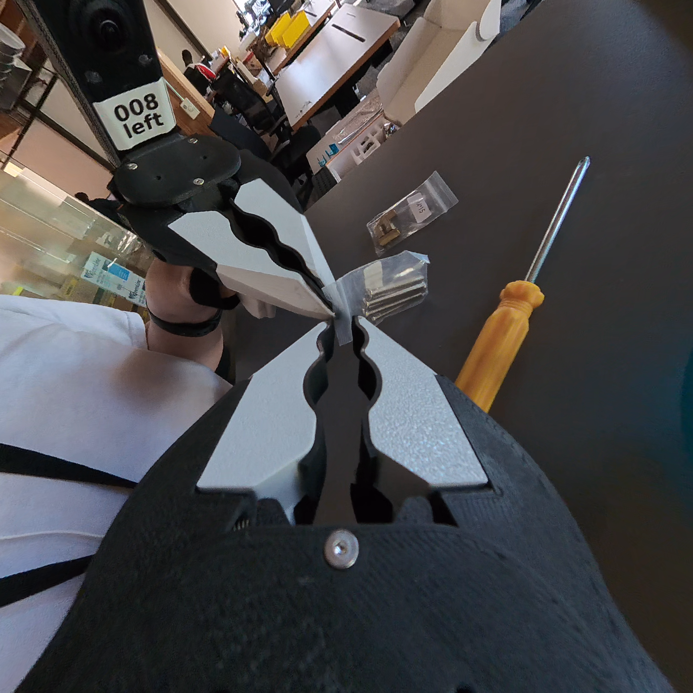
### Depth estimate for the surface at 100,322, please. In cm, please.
26.2 centimetres

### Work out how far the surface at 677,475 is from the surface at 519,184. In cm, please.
15.3 centimetres

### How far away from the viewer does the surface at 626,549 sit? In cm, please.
9.0 centimetres

